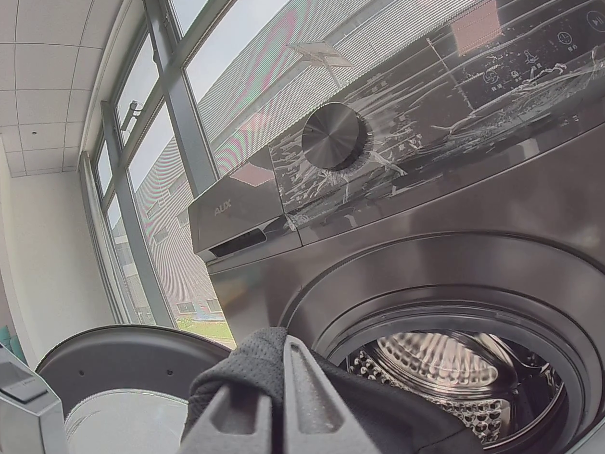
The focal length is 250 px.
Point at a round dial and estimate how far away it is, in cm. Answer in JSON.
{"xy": [335, 132], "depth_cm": 20.4}
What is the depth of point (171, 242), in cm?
198.5
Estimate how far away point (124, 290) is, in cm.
292.4
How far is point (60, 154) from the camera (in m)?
2.95
